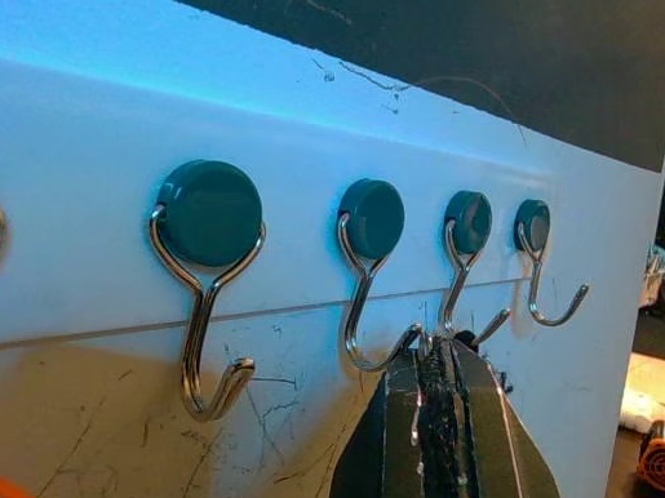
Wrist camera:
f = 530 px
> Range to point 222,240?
9.0 cm
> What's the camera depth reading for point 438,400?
8.4 cm
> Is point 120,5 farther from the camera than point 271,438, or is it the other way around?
point 271,438
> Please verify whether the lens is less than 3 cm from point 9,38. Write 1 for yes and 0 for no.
0
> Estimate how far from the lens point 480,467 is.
7.1 cm
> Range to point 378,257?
11.9 cm
